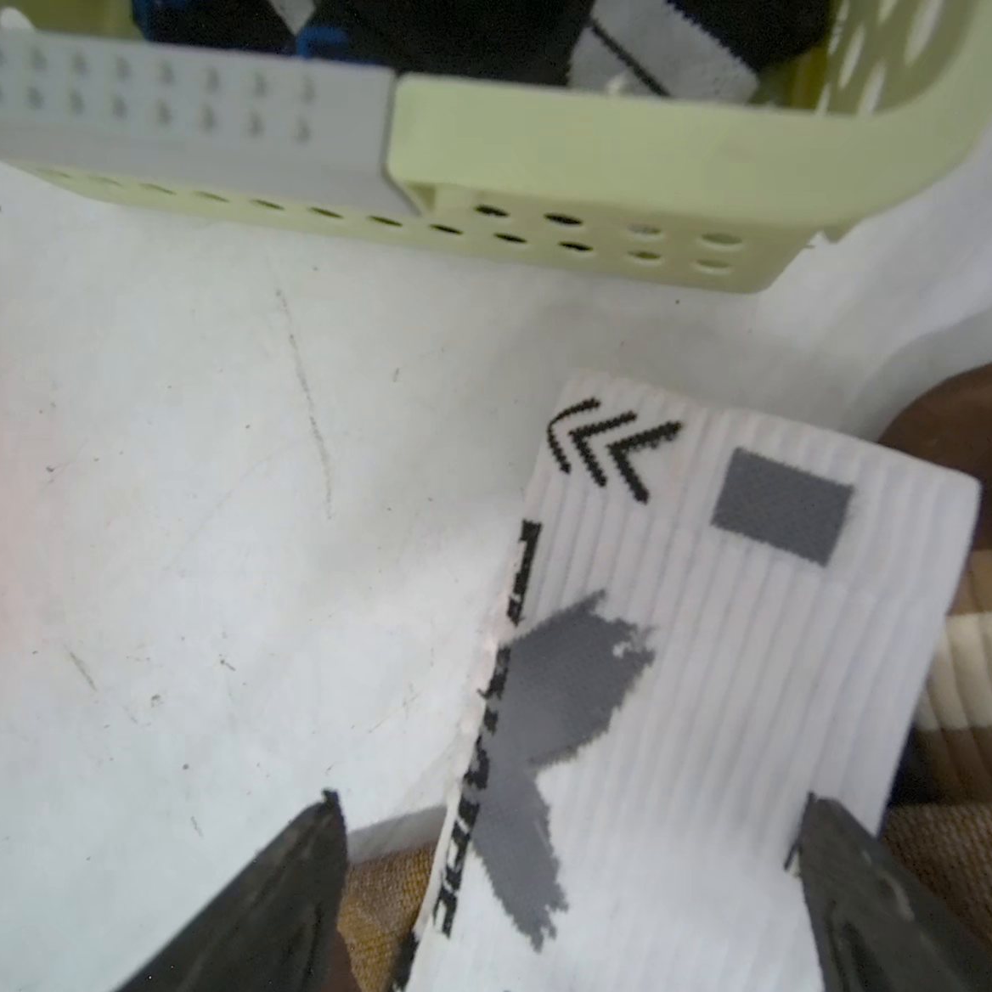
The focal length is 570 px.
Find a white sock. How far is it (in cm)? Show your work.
Location: (742, 554)
Edges: (482, 691), (887, 793)
Apparent span = √((887 - 482)² + (793 - 691)²) = 418 px
Real span ≈ 7.8 cm
Distance from the camera = focal length · real span / apparent span = 570 · 7.8 / 418 = 10.6 cm
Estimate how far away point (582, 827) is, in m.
0.11
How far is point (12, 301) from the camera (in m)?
0.18
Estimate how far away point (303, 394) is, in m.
0.16
